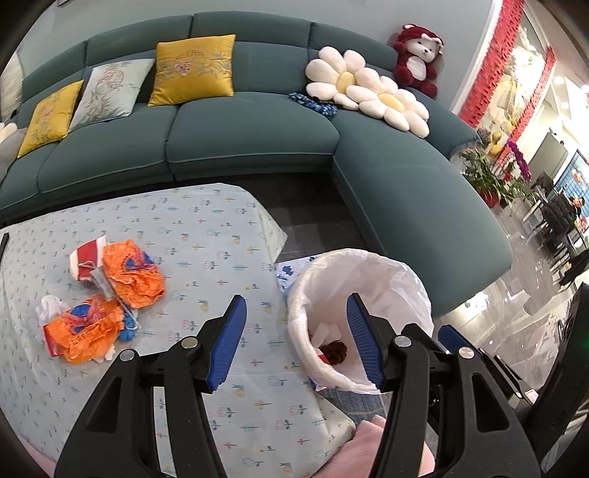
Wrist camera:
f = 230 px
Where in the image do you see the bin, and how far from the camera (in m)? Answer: 390,306, 0.413 metres
